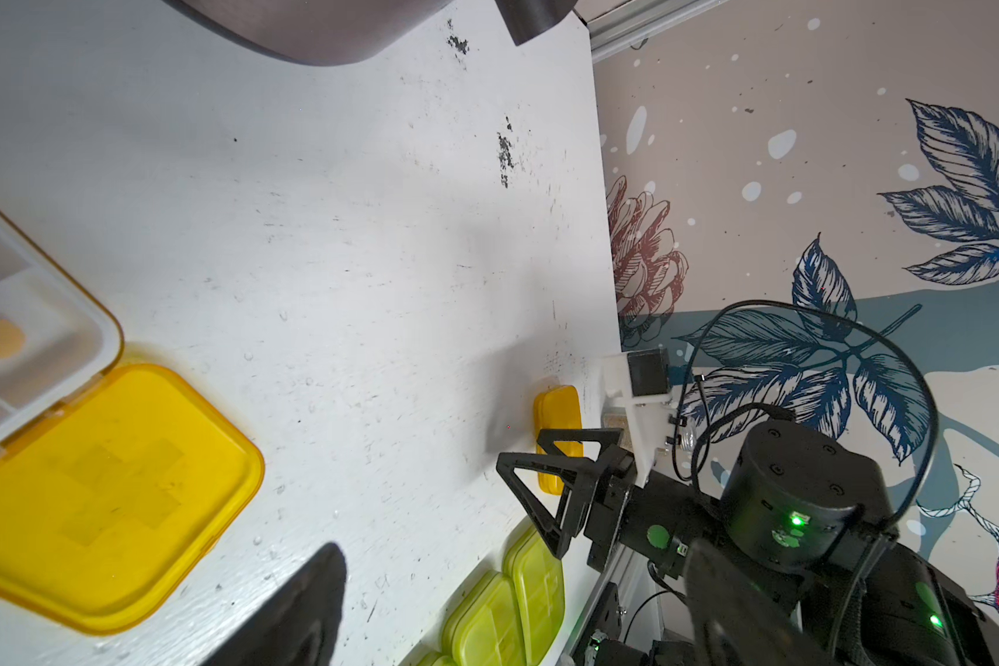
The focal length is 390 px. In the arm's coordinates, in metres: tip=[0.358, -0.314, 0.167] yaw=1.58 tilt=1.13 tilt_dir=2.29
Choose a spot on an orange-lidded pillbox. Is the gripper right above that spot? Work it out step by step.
Orange-lidded pillbox: at (94, 496)
Where the gripper would land: (227, 490)
Gap right in the image ≈ -0.042 m
Gap up in the image ≈ 0.005 m
Image right, in the arm's axes = (cos(yaw), sin(yaw)) = (cos(1.58), sin(1.58)) = (-0.009, 1.000)
Image up, in the arm's axes = (-sin(yaw), cos(yaw)) = (-1.000, -0.009)
Move = gap right * image right + gap up * image up = -0.042 * (-0.009, 1.000) + 0.005 * (-1.000, -0.009) = (-0.005, -0.042) m
Goal = tip + move = (0.358, -0.314) + (-0.005, -0.042) = (0.353, -0.356) m
Distance to move = sqrt((-0.005)^2 + (-0.042)^2) = 0.042 m
Lined up (within 0.02 m)? 0.042 >= 0.02, so no
